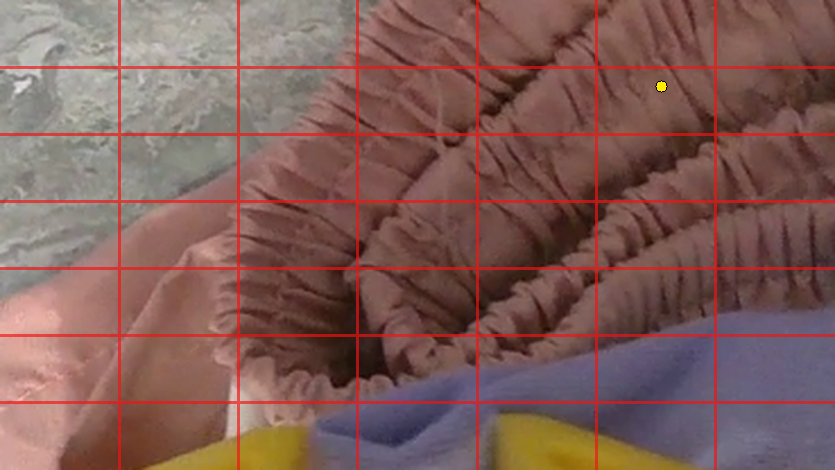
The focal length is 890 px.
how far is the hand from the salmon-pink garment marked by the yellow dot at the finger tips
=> roughly 5.3 cm
